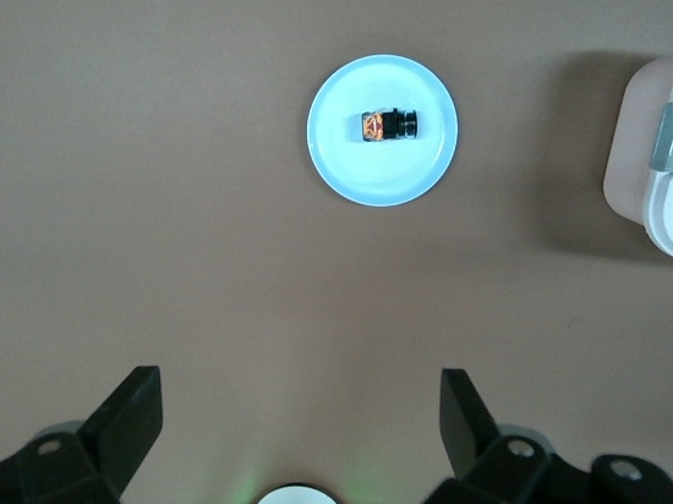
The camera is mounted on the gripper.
Prompt: What's the minimum gripper opening that fits around the light blue plate? In inches, please.
Response: Approximately 7.3 inches

Prompt: What is the depth value of the light blue plate? In inches, please.
Response: Approximately 24.0 inches

Prompt: How far is the orange switch from where the picture was taken? In inches, please.
Response: Approximately 22.7 inches

Prompt: In the actual world, the light blue plate near (348,173) is how far from the orange switch near (388,125)? In inches, please.
Response: Approximately 3.2 inches

Prompt: How far back from the lens is the white lidded box? In inches, please.
Response: Approximately 17.9 inches

